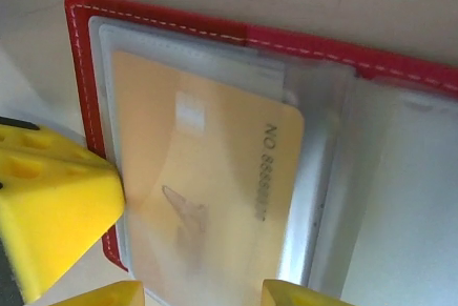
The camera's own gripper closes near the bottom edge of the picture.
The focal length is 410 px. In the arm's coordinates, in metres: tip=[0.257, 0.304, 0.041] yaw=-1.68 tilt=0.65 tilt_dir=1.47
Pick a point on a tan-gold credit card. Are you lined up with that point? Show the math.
Tan-gold credit card: pixel (210, 196)
Going straight down, the gripper lands at: (244, 259)
Offset right in the image ≈ -0.012 m
Offset up in the image ≈ 0.016 m
Image right, in the arm's axes = (cos(yaw), sin(yaw)) = (cos(-1.68), sin(-1.68)) = (-0.109, -0.994)
Image up, in the arm's axes = (-sin(yaw), cos(yaw)) = (0.994, -0.109)
Move = offset right × image right + offset up × image up = -0.012 × (-0.109, -0.994) + 0.016 × (0.994, -0.109) = (0.017, 0.010) m
New position = tip + move = (0.257, 0.304) + (0.017, 0.010) = (0.274, 0.314) m
Distance to move = √(0.017² + 0.010²) = 0.01972 m
Lined up (within 0.02 m)? 0.01972 < 0.02, so yes
